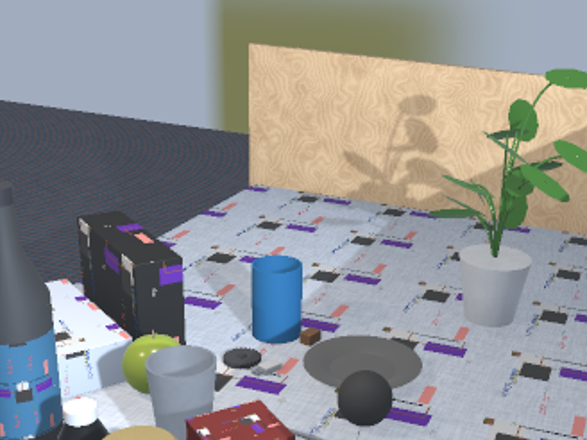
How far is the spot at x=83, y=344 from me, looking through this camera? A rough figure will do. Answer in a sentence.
In this image, the depth of the spot at x=83, y=344 is roughly 108 cm.

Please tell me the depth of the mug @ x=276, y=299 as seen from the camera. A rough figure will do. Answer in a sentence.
The camera sees the mug @ x=276, y=299 at a depth of 119 cm.

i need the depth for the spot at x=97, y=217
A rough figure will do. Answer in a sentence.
The spot at x=97, y=217 lies at roughly 125 cm from the camera.

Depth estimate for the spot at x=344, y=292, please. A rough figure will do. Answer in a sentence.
From the viewpoint of this photo, the spot at x=344, y=292 is 138 cm away.

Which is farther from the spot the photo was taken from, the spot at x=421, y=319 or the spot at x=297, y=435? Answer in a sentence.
For the spot at x=421, y=319 versus the spot at x=297, y=435, the deeper object is the spot at x=421, y=319.

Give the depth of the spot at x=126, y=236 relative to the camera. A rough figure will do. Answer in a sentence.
From the viewpoint of this photo, the spot at x=126, y=236 is 118 cm away.

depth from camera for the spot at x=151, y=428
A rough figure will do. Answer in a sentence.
As far as I can tell, the spot at x=151, y=428 is 80 cm from the camera.

